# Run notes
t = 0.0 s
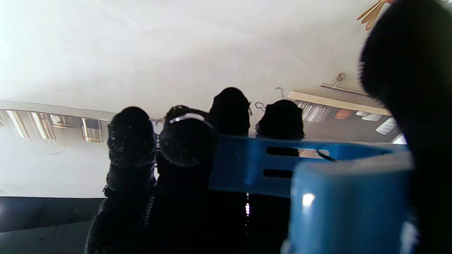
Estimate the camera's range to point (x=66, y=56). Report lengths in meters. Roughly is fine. About 0.50m.
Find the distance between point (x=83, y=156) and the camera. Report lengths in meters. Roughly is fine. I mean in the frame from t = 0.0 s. About 0.71m.
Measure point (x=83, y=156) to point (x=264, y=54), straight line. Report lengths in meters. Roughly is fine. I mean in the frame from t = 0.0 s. About 0.74m.
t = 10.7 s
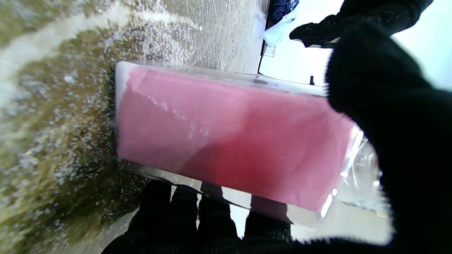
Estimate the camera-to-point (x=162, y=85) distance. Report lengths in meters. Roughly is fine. About 0.09m.
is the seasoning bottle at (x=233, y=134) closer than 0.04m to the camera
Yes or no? No.
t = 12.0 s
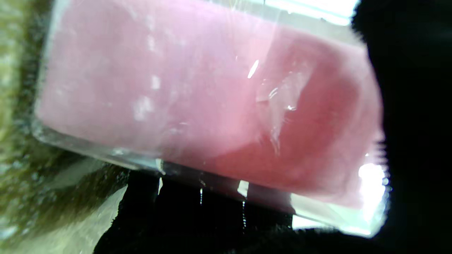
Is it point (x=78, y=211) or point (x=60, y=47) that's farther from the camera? Point (x=78, y=211).
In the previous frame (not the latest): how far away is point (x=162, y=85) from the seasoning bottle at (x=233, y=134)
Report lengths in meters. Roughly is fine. About 0.04m.
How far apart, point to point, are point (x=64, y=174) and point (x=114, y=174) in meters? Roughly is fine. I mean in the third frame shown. About 0.04m.
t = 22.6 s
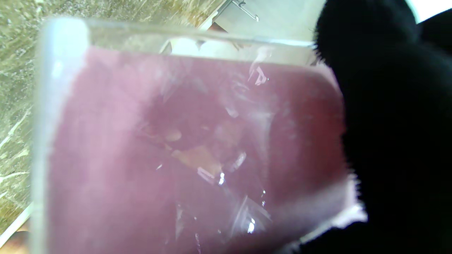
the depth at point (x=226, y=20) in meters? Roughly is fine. About 0.76m.
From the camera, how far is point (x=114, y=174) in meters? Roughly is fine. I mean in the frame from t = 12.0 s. About 0.12m.
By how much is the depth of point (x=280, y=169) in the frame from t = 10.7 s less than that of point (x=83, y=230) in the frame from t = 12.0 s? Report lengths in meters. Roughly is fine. 0.02m.
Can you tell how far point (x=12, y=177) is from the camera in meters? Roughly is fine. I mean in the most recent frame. About 0.26m.
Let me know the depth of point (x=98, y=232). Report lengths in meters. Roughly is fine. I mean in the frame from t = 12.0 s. About 0.12m.
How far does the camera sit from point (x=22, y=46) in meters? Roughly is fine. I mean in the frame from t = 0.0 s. About 0.47m.
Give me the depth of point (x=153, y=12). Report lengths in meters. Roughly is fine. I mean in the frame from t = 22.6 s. About 0.30m.
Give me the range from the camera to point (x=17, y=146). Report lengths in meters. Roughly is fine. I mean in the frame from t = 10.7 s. About 0.06m.
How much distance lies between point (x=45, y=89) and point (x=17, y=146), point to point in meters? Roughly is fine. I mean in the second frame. About 0.02m.
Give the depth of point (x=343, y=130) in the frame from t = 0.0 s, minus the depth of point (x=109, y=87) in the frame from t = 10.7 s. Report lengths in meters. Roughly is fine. 0.79m.
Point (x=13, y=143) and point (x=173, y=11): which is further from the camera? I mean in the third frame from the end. Point (x=173, y=11).
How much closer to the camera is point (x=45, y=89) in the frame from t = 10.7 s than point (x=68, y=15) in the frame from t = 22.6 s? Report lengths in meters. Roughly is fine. 0.11m.
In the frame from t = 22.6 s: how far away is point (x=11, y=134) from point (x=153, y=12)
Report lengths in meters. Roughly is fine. About 0.24m.
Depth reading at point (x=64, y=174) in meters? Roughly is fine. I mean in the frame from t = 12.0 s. About 0.09m.
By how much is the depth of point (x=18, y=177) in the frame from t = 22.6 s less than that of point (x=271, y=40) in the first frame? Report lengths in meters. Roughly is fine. 0.30m.
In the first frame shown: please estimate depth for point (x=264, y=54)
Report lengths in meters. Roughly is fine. About 0.59m.
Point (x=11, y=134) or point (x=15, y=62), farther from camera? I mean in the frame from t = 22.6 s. Point (x=11, y=134).
